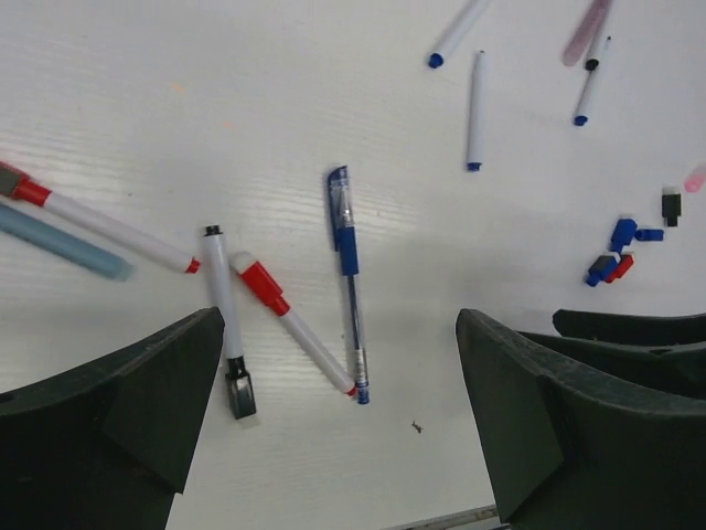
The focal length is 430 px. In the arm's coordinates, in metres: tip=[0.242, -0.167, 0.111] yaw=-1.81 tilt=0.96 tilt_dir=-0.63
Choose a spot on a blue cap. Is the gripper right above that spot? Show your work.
Blue cap: at (435, 61)
Spot straight below the gripper: (261, 297)
Offset right in the image: about 0.118 m
Offset up in the image: about 0.149 m
Image right, in the arm's axes = (cos(yaw), sin(yaw)) = (cos(-1.81), sin(-1.81)) = (-0.237, -0.972)
Image up, in the arm's axes = (-sin(yaw), cos(yaw)) = (0.972, -0.237)
Move = offset right * image right + offset up * image up = 0.118 * (-0.237, -0.972) + 0.149 * (0.972, -0.237) = (0.117, -0.150) m
Target = tip + move = (0.242, -0.167) + (0.117, -0.150) = (0.359, -0.317) m
Length of the move = sqrt(0.117^2 + (-0.150)^2) = 0.190 m
Lined up (within 0.02 m)? 0.190 >= 0.02, so no
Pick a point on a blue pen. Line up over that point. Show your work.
Blue pen: at (339, 190)
Spot straight below the gripper: (261, 297)
Offset right in the image: about 0.048 m
Offset up in the image: about 0.060 m
Image right, in the arm's axes = (cos(yaw), sin(yaw)) = (cos(-1.81), sin(-1.81)) = (-0.237, -0.972)
Image up, in the arm's axes = (-sin(yaw), cos(yaw)) = (0.972, -0.237)
Move = offset right * image right + offset up * image up = 0.048 * (-0.237, -0.972) + 0.060 * (0.972, -0.237) = (0.047, -0.061) m
Target = tip + move = (0.242, -0.167) + (0.047, -0.061) = (0.289, -0.228) m
Length of the move = sqrt(0.047^2 + (-0.061)^2) = 0.077 m
Lined up already (within 0.02 m)? 0.077 >= 0.02, so no
